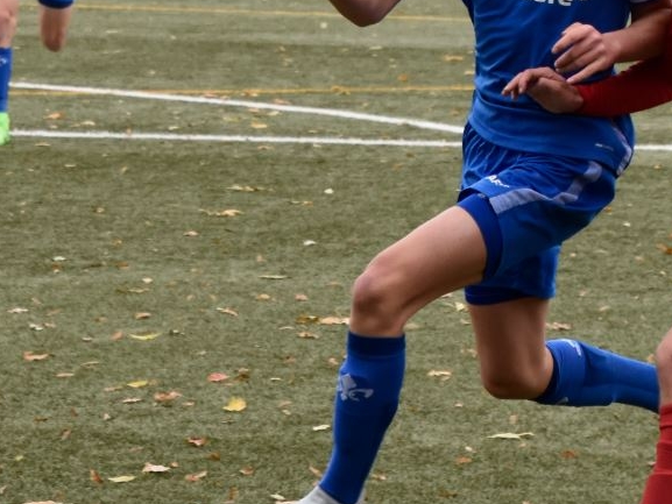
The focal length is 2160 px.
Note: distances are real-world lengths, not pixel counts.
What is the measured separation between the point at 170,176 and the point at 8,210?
3.83ft

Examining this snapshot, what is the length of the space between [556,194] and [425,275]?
412 millimetres

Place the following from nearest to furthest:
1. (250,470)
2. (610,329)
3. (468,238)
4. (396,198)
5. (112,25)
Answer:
(468,238)
(250,470)
(610,329)
(396,198)
(112,25)

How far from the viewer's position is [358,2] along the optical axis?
5628 mm

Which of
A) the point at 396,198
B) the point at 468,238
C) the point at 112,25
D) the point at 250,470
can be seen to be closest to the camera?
the point at 468,238

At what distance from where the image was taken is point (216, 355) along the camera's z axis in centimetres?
732

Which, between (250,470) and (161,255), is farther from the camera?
(161,255)

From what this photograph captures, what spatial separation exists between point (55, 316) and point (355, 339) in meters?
2.90

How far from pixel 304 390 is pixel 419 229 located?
76.2 inches

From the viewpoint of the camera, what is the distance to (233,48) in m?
16.5

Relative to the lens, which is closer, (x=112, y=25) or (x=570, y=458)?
(x=570, y=458)

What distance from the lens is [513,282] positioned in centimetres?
544

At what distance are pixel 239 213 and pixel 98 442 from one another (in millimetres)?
3786

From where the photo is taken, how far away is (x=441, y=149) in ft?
38.4

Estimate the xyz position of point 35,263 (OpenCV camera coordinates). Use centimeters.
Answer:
(-123, 5, 883)

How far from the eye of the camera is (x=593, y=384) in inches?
230

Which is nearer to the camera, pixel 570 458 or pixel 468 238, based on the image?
pixel 468 238

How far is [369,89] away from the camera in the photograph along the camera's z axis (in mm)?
14185

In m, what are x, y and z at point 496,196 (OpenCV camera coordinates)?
(0.39, -0.13, 5.20)

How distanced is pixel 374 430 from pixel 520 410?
1.50 m

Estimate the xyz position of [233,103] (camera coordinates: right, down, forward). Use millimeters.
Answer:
(-644, -936, 13547)

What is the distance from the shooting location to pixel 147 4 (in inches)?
788

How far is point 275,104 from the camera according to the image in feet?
44.4
